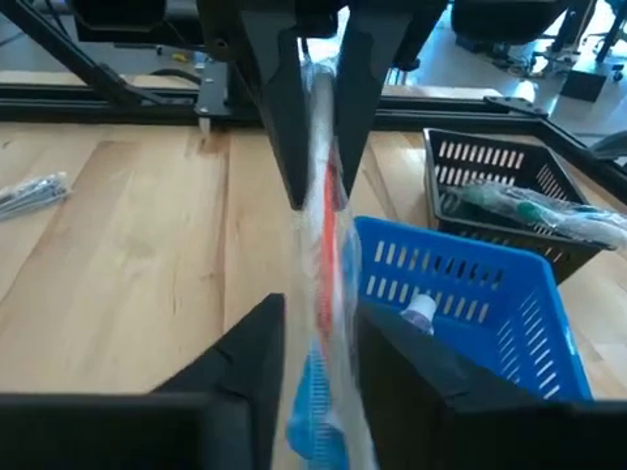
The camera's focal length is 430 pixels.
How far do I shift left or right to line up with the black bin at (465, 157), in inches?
right by 6

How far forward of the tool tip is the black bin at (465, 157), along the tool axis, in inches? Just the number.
12

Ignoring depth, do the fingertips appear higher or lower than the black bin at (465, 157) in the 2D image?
lower

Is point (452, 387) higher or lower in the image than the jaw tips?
lower

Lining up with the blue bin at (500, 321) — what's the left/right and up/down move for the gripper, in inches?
right by 5; down by 3

